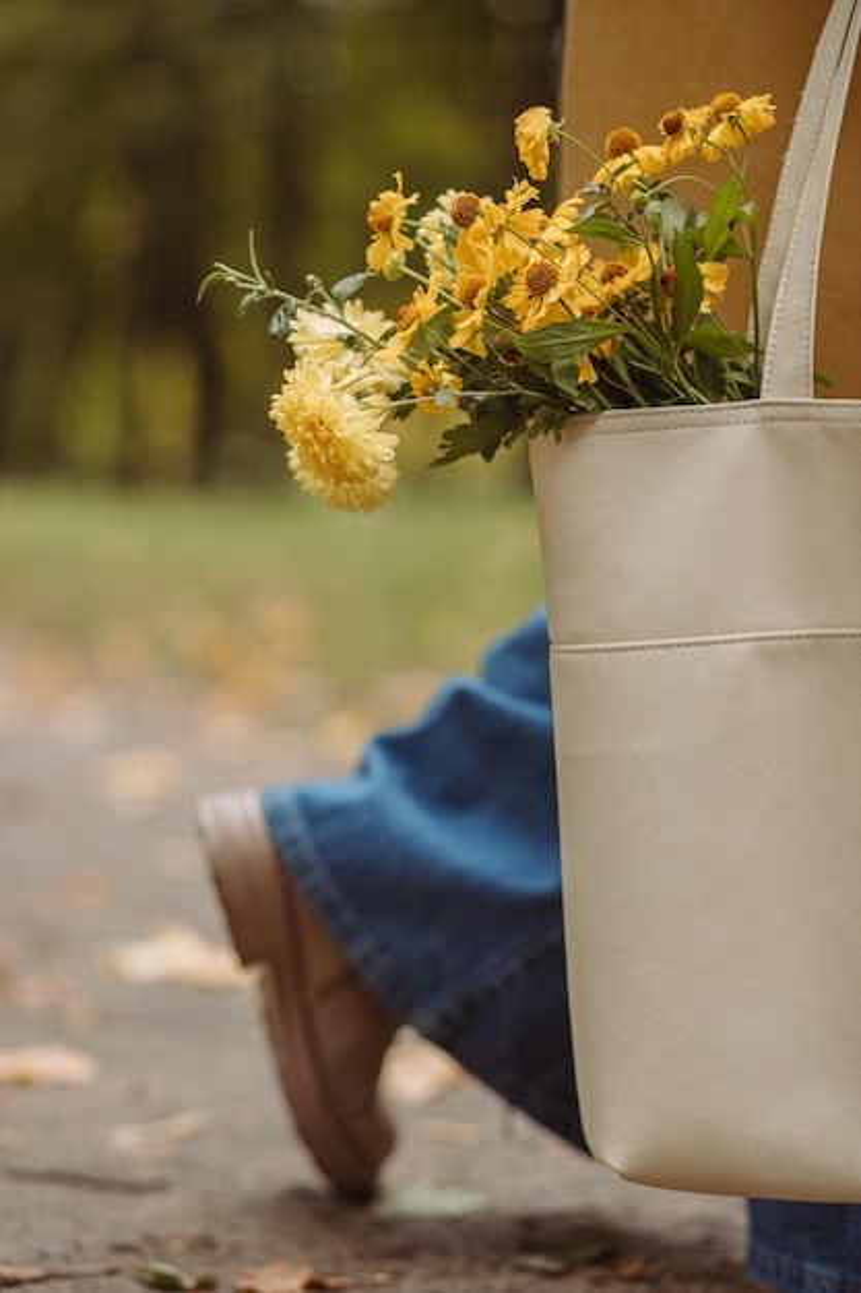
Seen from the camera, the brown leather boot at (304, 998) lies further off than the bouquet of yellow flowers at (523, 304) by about 1.7ft.
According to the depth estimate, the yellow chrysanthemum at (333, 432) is 4.8ft from the camera.
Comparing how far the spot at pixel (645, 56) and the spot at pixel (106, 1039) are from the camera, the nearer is the spot at pixel (645, 56).
